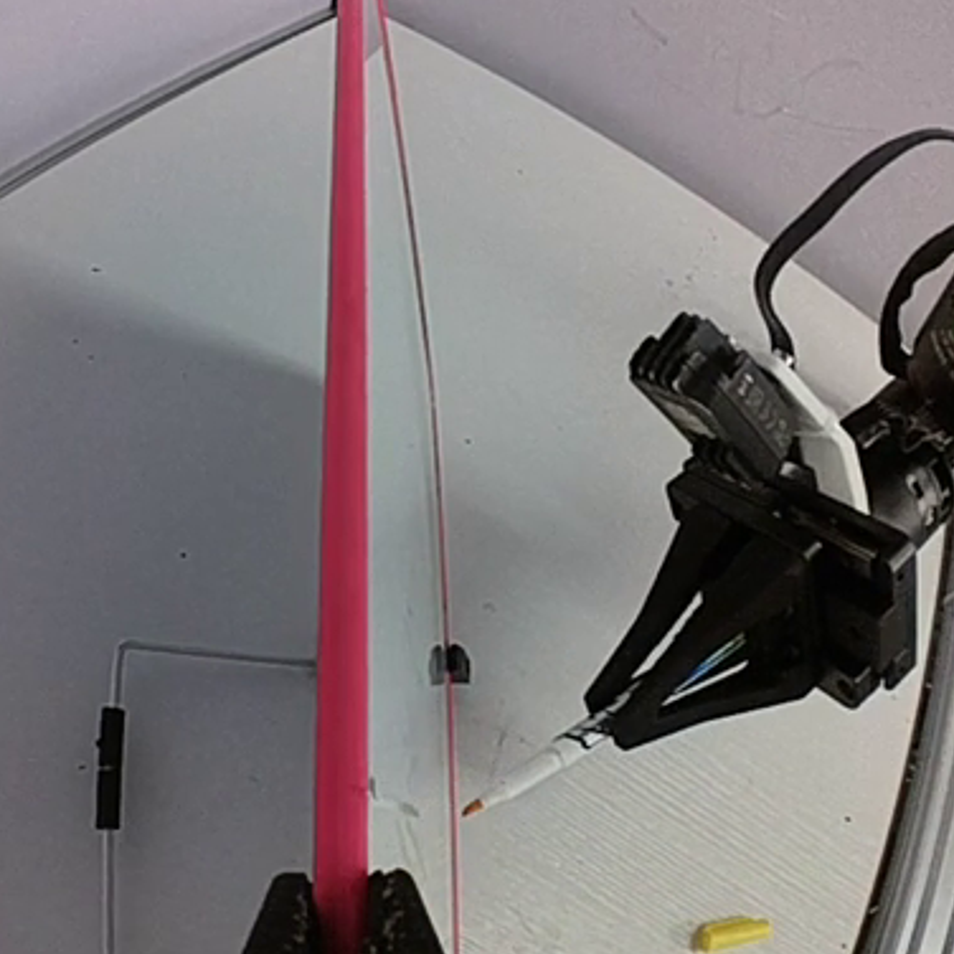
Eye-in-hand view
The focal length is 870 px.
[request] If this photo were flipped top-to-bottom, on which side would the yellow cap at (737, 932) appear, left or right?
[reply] right
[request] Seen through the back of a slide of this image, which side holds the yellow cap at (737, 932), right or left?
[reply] left
